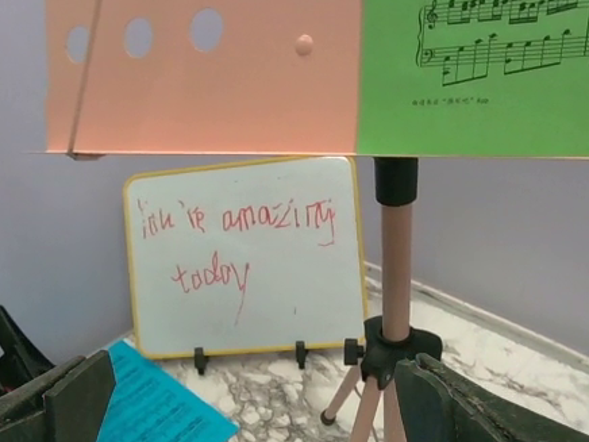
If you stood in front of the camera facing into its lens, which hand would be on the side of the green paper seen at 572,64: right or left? Left.
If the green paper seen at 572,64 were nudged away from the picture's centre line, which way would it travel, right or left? Right.
